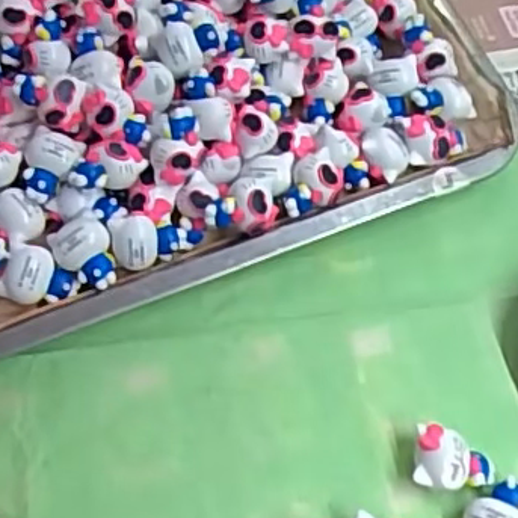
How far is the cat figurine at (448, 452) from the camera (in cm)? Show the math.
Edges: (412, 471), (494, 471)
Real span: about 3.4 cm
Span in the image = 494 - 412 = 82 px
Focal length: about 850 px
Depth = focal length * real span / span in the image = 850 * 3.4 / 82 = 35.2 cm
